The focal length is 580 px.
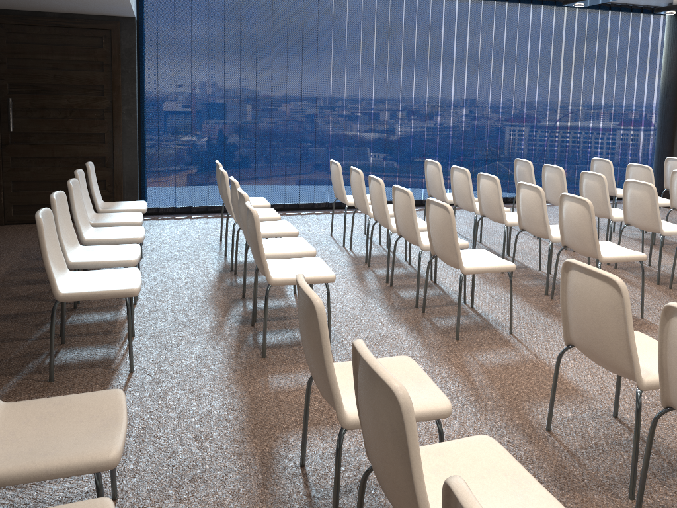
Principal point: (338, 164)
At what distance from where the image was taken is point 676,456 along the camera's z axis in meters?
2.62

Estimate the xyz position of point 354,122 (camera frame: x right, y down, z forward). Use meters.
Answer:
(0.23, -0.59, 8.06)

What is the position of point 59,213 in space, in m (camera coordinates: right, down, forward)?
(-1.90, 0.34, 3.93)

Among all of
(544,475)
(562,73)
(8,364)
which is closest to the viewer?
(544,475)

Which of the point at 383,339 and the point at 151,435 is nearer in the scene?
the point at 151,435

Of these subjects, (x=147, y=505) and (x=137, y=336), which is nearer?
(x=147, y=505)

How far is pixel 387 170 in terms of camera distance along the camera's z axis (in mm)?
8260

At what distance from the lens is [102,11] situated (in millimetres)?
6468

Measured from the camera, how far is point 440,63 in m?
8.36

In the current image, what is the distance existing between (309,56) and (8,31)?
3544mm

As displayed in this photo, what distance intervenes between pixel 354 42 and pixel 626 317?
6135 millimetres

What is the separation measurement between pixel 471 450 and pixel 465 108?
702 cm

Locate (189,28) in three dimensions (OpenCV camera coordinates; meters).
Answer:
(-1.88, -1.71, 7.30)

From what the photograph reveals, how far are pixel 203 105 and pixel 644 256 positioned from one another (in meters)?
5.28

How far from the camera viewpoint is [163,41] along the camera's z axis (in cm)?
719

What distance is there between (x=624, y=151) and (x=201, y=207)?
677cm

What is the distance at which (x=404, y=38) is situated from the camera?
8.09m

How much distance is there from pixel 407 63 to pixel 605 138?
3.66 metres

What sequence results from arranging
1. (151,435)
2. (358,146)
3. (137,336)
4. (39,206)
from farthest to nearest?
(358,146) → (39,206) → (137,336) → (151,435)

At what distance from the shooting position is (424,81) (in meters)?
8.29

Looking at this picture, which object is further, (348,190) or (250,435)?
(348,190)

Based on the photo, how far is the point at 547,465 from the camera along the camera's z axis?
8.31 ft

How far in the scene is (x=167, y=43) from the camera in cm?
722
